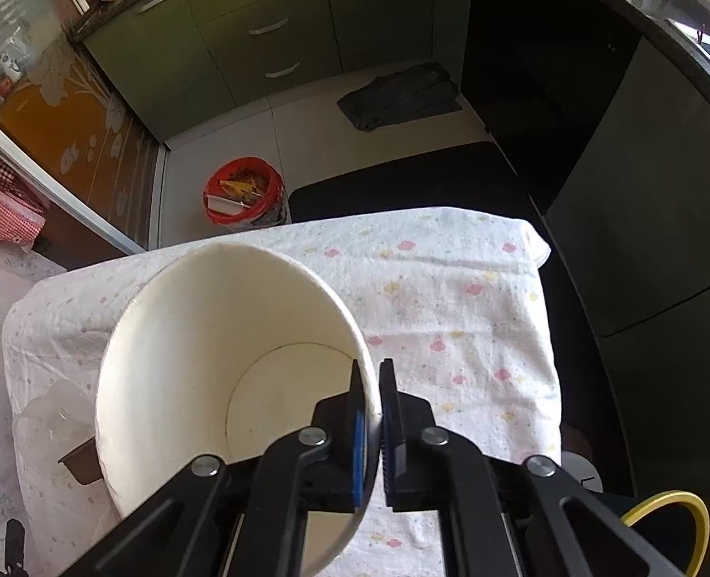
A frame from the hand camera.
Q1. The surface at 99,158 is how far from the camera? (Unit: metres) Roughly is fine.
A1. The depth is 0.84 metres.

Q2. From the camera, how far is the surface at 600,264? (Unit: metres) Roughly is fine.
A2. The surface at 600,264 sits about 0.65 metres away.

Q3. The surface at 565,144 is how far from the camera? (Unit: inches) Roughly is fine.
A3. 25 inches from the camera.

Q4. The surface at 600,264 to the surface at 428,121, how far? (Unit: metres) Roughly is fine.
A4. Around 0.80 metres.

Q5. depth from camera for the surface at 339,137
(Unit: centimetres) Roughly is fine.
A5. Roughly 116 centimetres from the viewpoint.

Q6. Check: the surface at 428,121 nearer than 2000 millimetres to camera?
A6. yes

